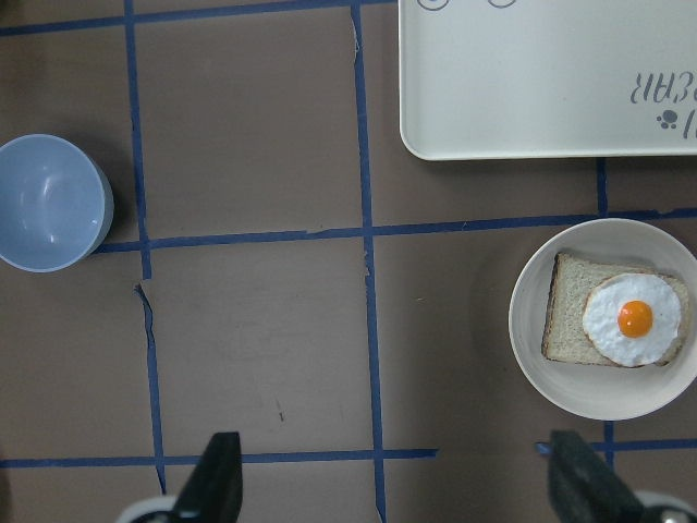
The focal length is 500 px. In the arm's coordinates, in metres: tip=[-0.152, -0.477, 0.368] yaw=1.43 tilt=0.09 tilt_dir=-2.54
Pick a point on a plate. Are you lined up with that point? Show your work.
Plate: at (591, 391)
Spot straight below the gripper: (385, 303)
Offset right in the picture ≈ 0.210 m
Offset up in the picture ≈ -0.091 m
Picture right, in the arm's axes = (cos(yaw), sin(yaw)) = (cos(1.43), sin(1.43)) = (0.140, 0.990)
Picture up, in the arm's axes = (-sin(yaw), cos(yaw)) = (-0.990, 0.140)
Move = offset right × picture right + offset up × picture up = 0.210 × (0.140, 0.990) + (-0.091) × (-0.990, 0.140) = (0.119, 0.195) m
Target = tip + move = (-0.152, -0.477) + (0.119, 0.195) = (-0.033, -0.282) m
Length of the move = √(0.119² + 0.195²) = 0.228 m
Lined up (within 0.02 m)? 0.228 ≥ 0.02, so no
